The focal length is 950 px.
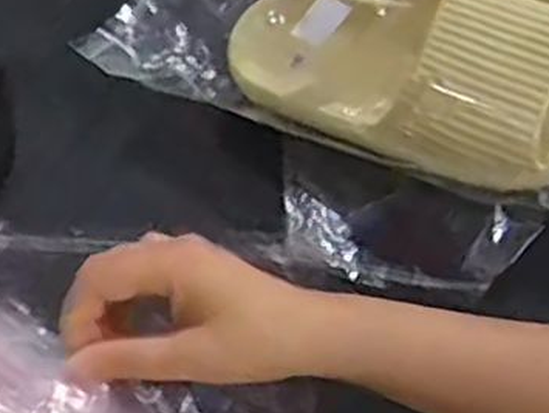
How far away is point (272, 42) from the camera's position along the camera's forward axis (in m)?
0.58

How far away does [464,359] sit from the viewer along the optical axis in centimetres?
43.1

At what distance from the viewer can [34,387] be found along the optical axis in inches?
19.10

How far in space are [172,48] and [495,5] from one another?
0.737 feet

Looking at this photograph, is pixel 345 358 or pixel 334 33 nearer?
pixel 345 358

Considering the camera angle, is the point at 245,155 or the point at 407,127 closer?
the point at 407,127

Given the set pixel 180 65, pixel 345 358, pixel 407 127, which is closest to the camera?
pixel 345 358

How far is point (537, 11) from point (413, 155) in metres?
0.10

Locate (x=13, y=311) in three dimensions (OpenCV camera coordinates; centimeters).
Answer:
(-14.0, 5.6, 50.4)

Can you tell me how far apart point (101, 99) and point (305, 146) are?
0.13m

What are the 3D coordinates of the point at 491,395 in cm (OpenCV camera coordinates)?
(10.0, 8.7, 43.6)

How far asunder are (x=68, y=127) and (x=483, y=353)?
11.96 inches

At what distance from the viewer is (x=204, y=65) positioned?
64.4cm

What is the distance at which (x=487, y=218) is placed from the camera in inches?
21.55

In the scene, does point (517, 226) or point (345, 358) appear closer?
point (345, 358)

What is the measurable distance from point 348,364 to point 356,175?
16.0 cm

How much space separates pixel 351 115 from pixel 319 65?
4.5cm

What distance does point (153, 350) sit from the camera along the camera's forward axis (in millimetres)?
415

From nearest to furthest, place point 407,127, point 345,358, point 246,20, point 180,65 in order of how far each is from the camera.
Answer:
point 345,358
point 407,127
point 246,20
point 180,65

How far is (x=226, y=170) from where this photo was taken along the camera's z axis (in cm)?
58.5

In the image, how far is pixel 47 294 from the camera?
19.81 inches

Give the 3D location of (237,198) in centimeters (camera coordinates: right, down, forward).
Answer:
(-2.3, -0.5, 58.6)

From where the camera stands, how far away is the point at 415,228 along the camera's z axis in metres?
0.56
